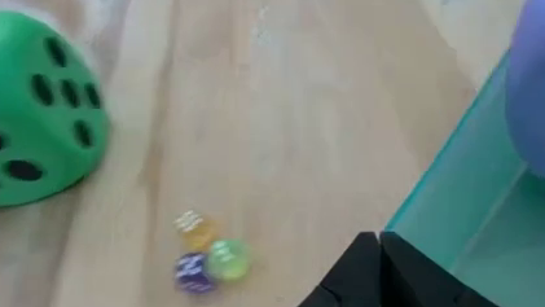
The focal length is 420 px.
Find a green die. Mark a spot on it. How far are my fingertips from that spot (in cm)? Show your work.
Where the fingertips would meet: at (375, 247), depth ≈ 10.9 cm
Green die: at (3, 104), depth ≈ 19.9 cm
Ahead = object depth − fingertip depth = 19.9 − 10.9 = 9.0 cm
Right of the fingertips ≈ -16.9 cm
Down from the fingertips ≈ -5.3 cm
Straight-line distance = √(ahead² + right² + down²) = √(9.0² + (-16.9)² + (-5.3)²) = 19.9 cm
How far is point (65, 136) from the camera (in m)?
0.23
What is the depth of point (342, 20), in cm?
29.5
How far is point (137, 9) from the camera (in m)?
0.36
